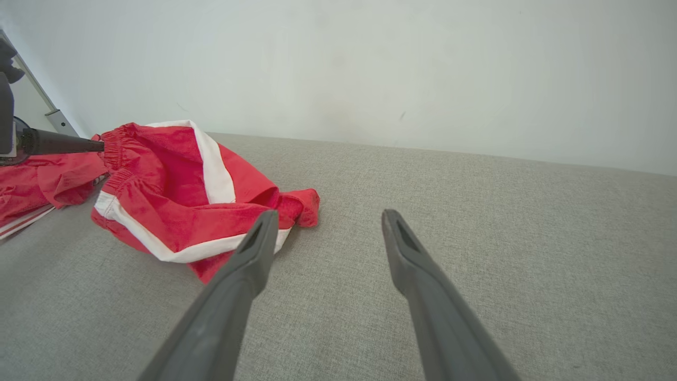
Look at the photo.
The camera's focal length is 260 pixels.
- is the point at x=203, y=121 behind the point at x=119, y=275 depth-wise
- Yes.
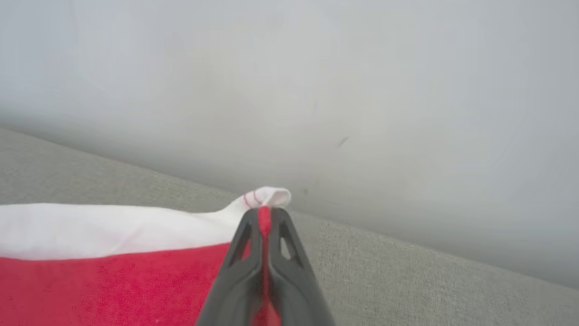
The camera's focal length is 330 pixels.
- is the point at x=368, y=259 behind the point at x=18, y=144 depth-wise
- No.
